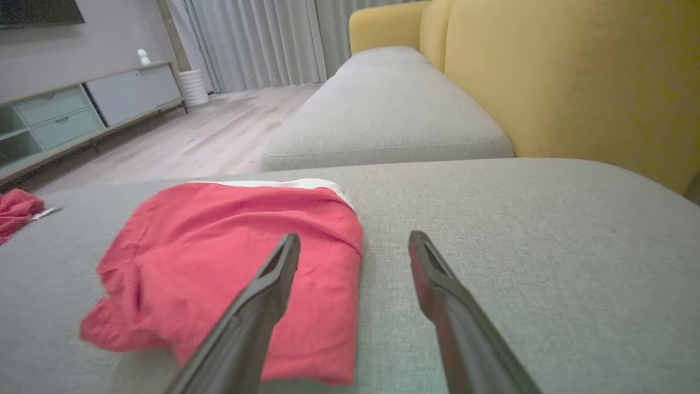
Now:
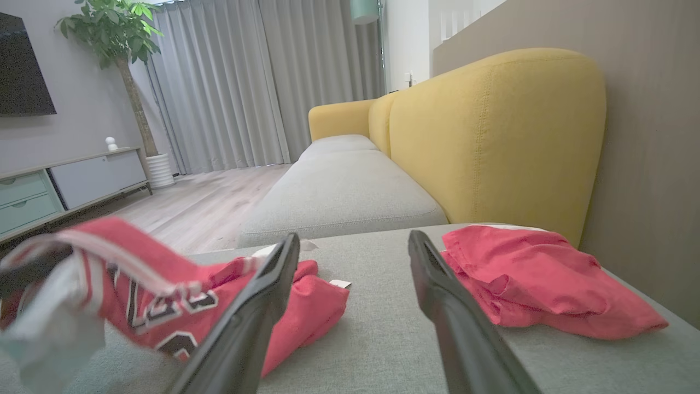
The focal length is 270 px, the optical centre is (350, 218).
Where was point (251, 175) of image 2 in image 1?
[285, 94]
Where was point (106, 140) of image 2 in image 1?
[138, 53]
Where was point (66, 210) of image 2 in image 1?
[107, 127]
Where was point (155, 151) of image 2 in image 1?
[188, 66]
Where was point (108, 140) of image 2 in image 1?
[140, 53]
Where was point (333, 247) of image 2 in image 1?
[366, 177]
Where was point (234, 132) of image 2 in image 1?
[267, 45]
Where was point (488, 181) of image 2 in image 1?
[585, 102]
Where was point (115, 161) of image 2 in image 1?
[148, 76]
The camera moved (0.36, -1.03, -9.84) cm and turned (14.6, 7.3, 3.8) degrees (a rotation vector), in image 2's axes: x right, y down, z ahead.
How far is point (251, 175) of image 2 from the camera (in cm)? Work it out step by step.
In image 1: (285, 94)
Lens distortion: small
Without the rotation = (285, 94) rotated by (-14.6, -7.3, -3.8) degrees = (248, 172)
Disparity in x = 248 − 251 = -3 px, too small to triangulate
Depth ≈ 312.5 cm
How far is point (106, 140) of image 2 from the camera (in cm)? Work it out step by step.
In image 1: (138, 53)
Lens distortion: too large to triangulate
Depth ≈ 253.4 cm
